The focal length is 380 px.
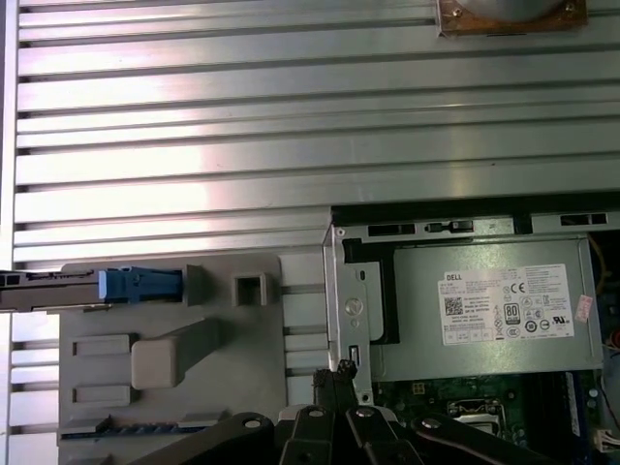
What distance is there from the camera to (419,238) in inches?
8.52

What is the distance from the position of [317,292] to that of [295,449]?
0.961 ft

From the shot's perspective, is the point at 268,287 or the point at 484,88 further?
the point at 484,88

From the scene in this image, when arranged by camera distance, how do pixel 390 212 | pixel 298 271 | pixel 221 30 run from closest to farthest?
pixel 390 212 < pixel 298 271 < pixel 221 30

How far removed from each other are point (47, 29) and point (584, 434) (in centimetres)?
65.6

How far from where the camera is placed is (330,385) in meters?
0.14

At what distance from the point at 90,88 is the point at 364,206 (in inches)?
13.88

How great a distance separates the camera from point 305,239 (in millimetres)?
386

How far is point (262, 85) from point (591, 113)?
0.35 meters

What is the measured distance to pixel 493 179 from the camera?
0.39 metres

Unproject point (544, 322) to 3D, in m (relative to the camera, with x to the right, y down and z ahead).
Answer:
(0.136, 0.050, 0.221)

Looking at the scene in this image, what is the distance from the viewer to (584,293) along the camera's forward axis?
0.22m

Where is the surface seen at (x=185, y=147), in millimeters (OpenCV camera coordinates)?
(-129, -92, 396)

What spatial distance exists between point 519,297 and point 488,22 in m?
0.32

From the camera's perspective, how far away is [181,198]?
39.1 cm

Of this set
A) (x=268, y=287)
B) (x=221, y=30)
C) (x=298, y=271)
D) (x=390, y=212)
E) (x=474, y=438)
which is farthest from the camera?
(x=221, y=30)

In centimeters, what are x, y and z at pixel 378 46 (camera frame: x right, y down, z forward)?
(7.3, -20.2, 40.6)

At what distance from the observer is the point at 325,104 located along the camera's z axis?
40.0 centimetres

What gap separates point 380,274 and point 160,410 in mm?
275

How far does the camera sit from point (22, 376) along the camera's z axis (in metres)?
0.37

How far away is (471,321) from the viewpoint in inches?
8.69

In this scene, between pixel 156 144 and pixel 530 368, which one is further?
pixel 156 144

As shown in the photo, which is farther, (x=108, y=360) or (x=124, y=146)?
(x=124, y=146)
